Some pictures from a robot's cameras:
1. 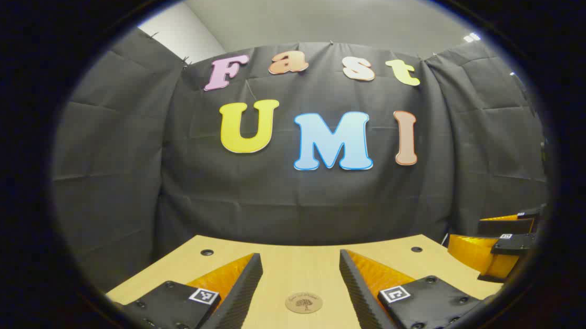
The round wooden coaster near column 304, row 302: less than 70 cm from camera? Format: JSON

{"result": true}

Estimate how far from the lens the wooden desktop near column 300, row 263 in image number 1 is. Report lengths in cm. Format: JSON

{"result_cm": 49.1}

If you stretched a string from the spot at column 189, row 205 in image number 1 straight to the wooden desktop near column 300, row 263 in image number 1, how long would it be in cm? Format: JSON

{"result_cm": 74.4}

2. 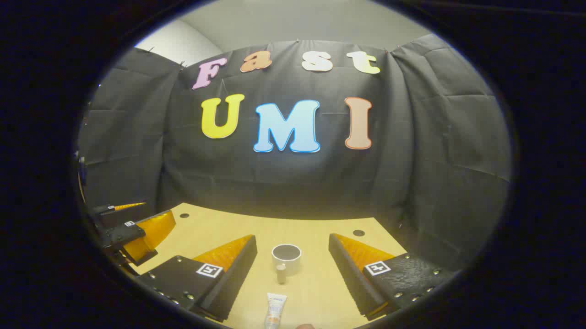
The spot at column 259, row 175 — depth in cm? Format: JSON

{"result_cm": 75.8}

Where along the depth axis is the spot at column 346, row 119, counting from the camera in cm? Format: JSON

{"result_cm": 68.6}

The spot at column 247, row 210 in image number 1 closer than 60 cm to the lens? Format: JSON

{"result": false}

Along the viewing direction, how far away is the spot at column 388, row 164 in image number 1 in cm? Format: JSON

{"result_cm": 77.5}

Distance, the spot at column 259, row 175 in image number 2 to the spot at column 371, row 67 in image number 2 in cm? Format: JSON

{"result_cm": 106.3}

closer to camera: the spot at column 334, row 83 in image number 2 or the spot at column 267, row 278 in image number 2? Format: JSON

{"result": "spot at column 267, row 278 in image number 2"}

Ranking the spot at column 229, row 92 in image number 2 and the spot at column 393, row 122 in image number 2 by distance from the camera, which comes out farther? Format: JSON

{"result": "spot at column 229, row 92 in image number 2"}

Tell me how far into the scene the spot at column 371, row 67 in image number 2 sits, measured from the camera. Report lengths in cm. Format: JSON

{"result_cm": 63.9}

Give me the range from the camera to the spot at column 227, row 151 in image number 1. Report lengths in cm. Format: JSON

{"result_cm": 87.3}

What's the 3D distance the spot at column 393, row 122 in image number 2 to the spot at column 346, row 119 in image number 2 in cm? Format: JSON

{"result_cm": 27.8}

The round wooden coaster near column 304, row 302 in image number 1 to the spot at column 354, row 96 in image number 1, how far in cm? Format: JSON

{"result_cm": 105.5}

